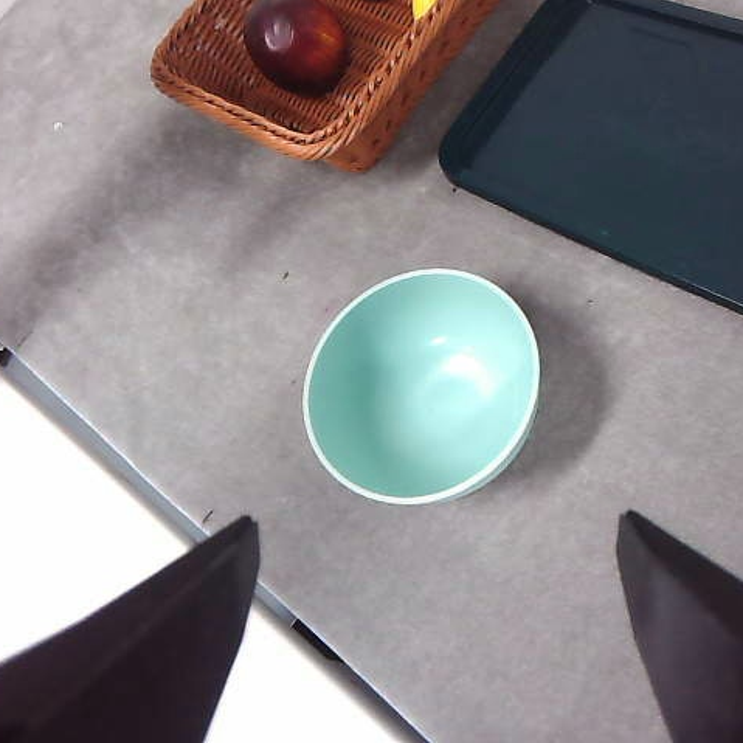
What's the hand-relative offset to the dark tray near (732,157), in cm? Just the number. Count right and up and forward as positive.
(16.0, 4.1, 29.2)
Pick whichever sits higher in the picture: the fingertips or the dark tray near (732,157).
the dark tray near (732,157)
